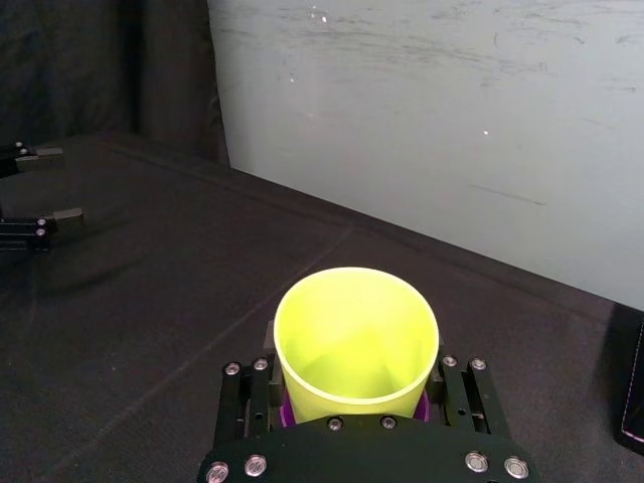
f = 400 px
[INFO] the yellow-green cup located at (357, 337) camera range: 18.6 cm
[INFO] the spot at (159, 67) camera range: 74.6 cm
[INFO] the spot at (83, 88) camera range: 68.8 cm
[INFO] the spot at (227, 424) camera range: 14.0 cm
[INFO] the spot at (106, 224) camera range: 45.6 cm
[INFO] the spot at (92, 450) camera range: 23.5 cm
